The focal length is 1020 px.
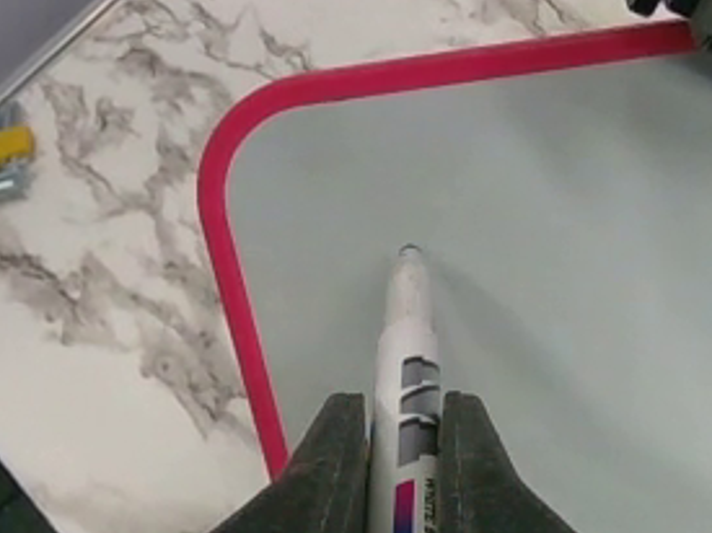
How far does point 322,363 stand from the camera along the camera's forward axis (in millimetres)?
211

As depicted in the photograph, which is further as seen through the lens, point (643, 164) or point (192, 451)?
point (192, 451)

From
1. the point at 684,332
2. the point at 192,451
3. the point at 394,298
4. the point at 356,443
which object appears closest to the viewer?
the point at 356,443

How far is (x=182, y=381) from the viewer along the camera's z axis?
0.449 meters

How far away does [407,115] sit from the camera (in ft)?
0.630

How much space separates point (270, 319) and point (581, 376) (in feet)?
0.210

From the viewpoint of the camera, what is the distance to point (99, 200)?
1.658 feet

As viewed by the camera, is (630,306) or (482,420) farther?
(630,306)

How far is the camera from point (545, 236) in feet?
0.635

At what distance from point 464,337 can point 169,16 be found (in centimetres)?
39.1

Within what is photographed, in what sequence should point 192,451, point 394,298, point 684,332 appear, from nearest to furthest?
point 394,298
point 684,332
point 192,451

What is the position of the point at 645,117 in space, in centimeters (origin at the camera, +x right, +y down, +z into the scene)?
(5.3, -2.7, 18.2)

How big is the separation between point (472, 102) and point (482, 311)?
41mm

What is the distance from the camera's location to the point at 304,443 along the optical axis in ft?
0.413

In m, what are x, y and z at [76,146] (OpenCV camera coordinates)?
(-0.138, -0.060, 0.524)

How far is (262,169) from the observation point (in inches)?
7.93

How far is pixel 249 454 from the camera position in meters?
0.425

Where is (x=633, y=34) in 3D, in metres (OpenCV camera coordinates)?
(0.049, -0.041, 0.178)

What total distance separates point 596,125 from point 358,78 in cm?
4.5

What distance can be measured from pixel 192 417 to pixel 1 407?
9.5 cm

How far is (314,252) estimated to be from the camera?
205 mm

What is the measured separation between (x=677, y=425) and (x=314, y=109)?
95 millimetres

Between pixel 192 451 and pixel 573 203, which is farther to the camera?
pixel 192 451
